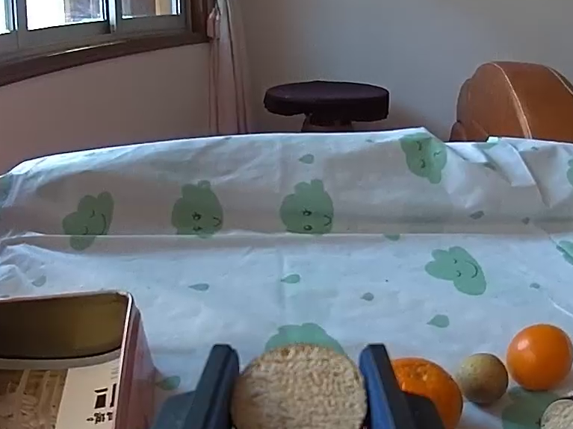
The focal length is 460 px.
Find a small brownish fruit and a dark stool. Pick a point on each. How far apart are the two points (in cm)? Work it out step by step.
Small brownish fruit: at (482, 377), depth ≈ 20.5 cm
Dark stool: at (326, 101), depth ≈ 198.1 cm
Gap in the image plane ≈ 70.0 cm
Depth gap = 198.1 - 20.5 = 177.6 cm
Total distance = √(gap in the image plane² + depth gap²) = √(70.0² + 177.6²) = 190.9 cm
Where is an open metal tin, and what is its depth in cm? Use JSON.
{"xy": [12, 325], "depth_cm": 21.9}
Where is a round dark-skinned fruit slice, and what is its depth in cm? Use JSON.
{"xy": [297, 407], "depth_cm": 10.4}
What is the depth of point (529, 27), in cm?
206.3
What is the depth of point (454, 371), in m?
0.232
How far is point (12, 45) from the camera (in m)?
1.118
